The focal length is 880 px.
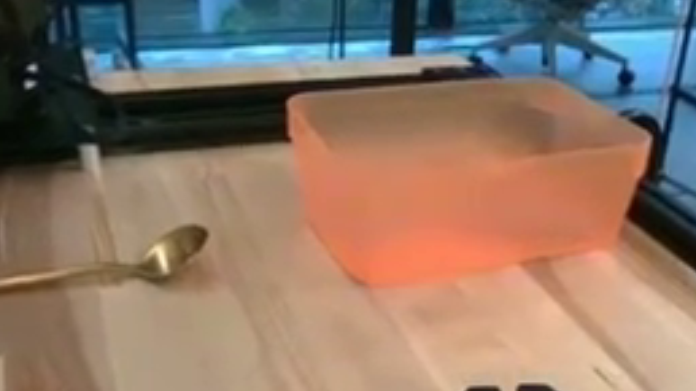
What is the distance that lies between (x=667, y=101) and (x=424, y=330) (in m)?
2.932

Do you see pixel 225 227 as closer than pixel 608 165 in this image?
No

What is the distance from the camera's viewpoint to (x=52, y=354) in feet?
1.319

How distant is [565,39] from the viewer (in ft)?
11.630

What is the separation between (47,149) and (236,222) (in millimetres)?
149

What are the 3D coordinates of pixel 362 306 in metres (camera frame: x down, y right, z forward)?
(0.057, 0.008, 0.444)

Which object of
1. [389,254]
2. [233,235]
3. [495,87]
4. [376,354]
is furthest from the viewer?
[495,87]

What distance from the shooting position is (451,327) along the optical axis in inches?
16.81

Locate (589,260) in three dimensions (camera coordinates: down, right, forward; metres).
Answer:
(0.037, 0.139, 0.492)

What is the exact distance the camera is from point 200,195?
22.12 inches

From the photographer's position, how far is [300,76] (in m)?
0.760

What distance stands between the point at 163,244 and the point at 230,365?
100mm

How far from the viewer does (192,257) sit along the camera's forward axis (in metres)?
0.488

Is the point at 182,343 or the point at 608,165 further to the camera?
the point at 608,165

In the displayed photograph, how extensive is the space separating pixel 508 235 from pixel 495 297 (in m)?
0.038

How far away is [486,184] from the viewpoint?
1.480 ft

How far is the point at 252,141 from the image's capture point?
642 mm

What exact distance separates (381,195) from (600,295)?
0.131 m

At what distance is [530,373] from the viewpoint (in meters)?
0.394

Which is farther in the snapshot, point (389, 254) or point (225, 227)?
point (225, 227)

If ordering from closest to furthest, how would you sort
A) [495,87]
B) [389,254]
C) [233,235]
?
[389,254], [233,235], [495,87]

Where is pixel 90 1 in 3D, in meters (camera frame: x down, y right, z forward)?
(-0.697, -0.927, 3.354)

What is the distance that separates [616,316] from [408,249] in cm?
11.3
